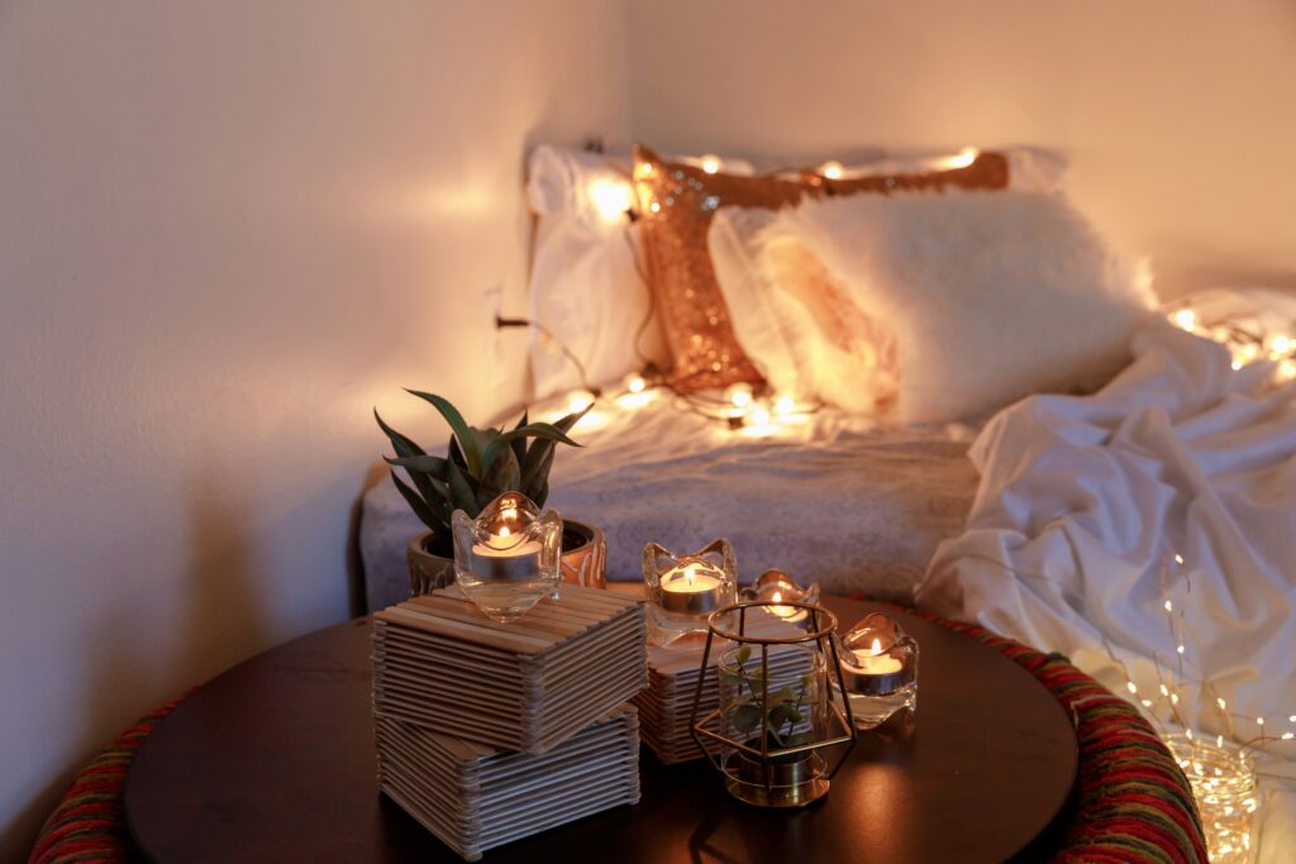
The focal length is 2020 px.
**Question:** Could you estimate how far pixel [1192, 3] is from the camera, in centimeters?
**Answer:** 282.6 centimeters

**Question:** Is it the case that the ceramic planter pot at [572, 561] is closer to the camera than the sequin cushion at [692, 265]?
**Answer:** Yes

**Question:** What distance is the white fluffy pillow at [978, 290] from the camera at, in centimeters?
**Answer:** 233.5 centimeters

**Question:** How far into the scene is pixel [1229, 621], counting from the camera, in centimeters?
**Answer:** 180.1 centimeters

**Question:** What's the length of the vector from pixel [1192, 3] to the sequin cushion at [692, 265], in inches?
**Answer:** 32.8 inches

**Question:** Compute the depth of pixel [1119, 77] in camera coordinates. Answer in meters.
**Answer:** 2.899 meters

